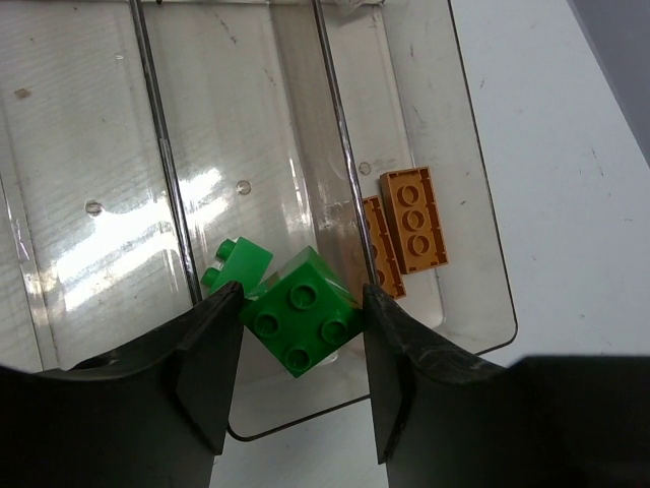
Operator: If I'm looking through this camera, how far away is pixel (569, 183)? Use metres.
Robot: 0.316 metres
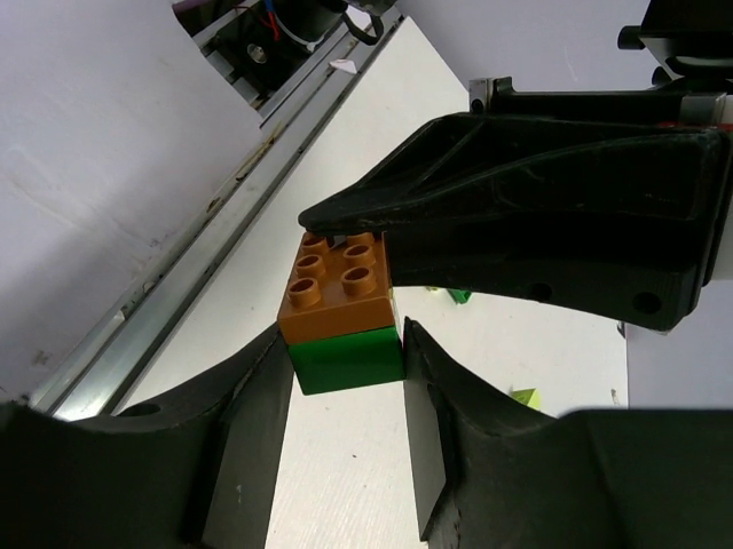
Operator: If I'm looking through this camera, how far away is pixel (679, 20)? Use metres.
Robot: 0.184 metres
